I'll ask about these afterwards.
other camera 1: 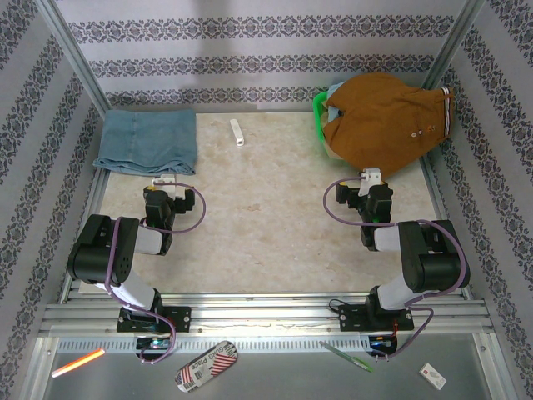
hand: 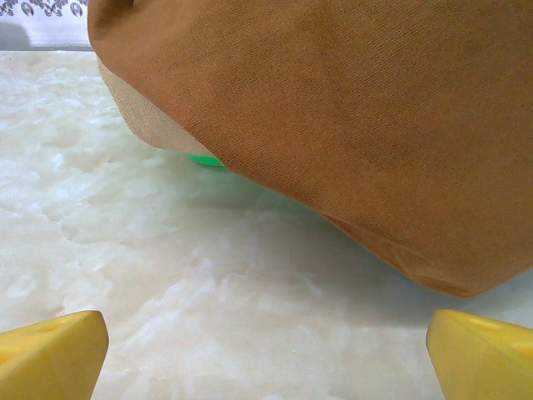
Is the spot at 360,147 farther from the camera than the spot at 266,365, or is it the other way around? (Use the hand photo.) the spot at 266,365
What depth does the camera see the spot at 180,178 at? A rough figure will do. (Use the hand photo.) approx. 25 centimetres
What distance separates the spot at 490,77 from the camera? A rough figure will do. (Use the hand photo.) approx. 10 centimetres
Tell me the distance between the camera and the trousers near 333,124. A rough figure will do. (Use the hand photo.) approx. 11 centimetres
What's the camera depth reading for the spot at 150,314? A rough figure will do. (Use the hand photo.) approx. 18 centimetres
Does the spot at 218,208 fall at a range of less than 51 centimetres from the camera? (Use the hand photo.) yep
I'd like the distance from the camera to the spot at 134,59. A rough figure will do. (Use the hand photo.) approx. 13 centimetres
